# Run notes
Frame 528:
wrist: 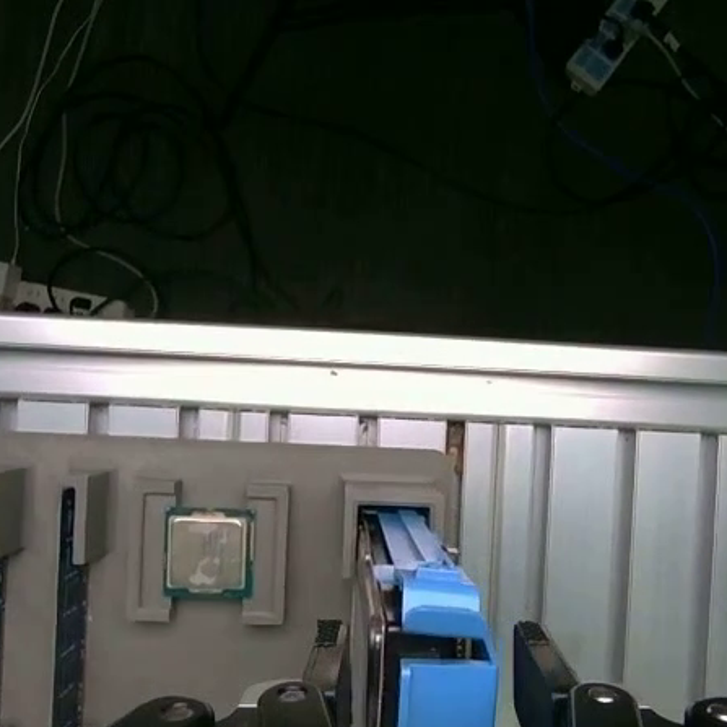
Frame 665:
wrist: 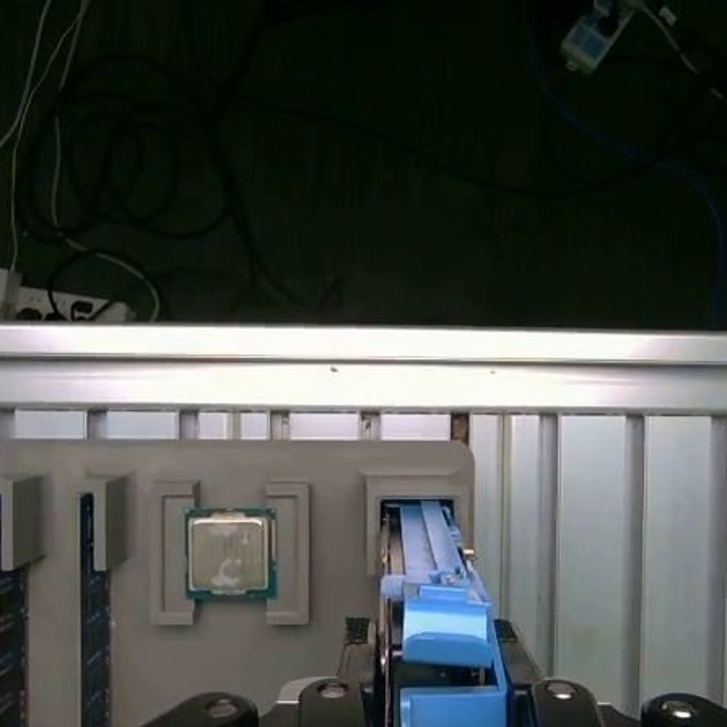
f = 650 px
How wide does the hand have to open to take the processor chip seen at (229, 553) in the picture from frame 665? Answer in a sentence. The processor chip seen at (229, 553) in the picture from frame 665 has a width of 3.6 cm.
